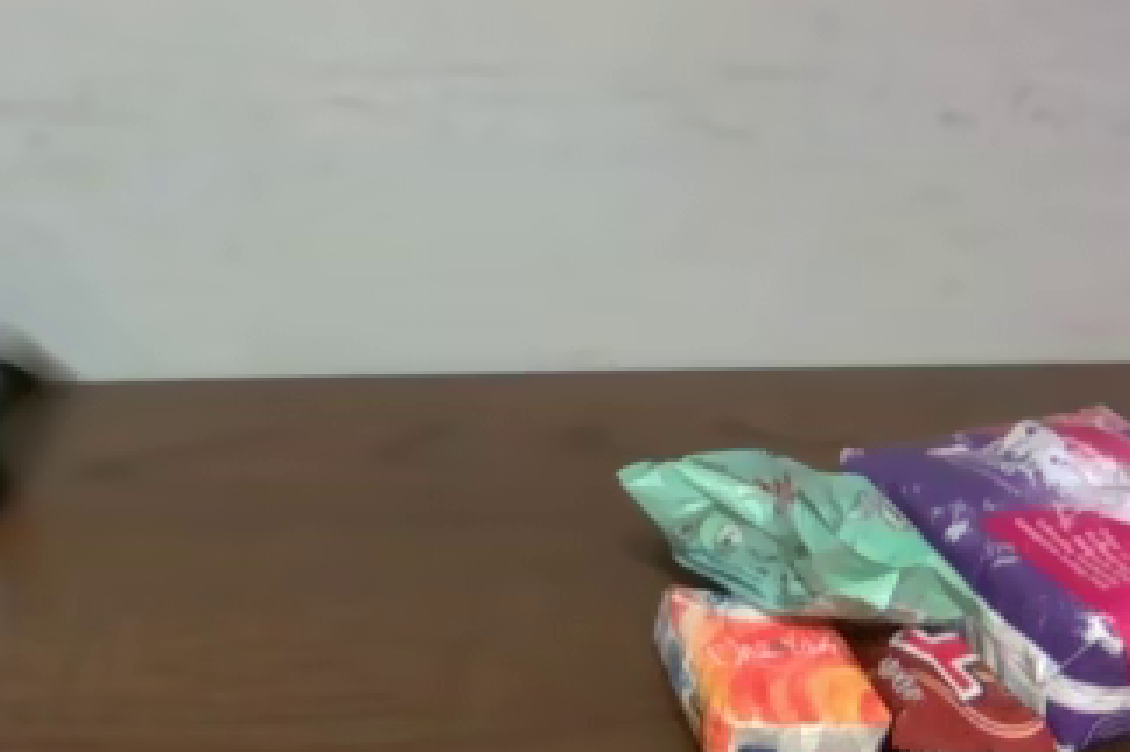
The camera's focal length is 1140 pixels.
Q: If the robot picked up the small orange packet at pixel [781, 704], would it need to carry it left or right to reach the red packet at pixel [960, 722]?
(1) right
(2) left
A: 1
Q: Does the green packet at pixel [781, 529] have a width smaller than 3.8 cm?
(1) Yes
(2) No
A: 2
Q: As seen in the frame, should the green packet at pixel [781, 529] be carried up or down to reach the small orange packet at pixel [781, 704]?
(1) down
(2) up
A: 1
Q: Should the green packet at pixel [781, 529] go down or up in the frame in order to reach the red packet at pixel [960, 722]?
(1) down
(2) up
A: 1
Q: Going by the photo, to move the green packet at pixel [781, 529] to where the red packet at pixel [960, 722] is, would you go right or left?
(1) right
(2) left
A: 1
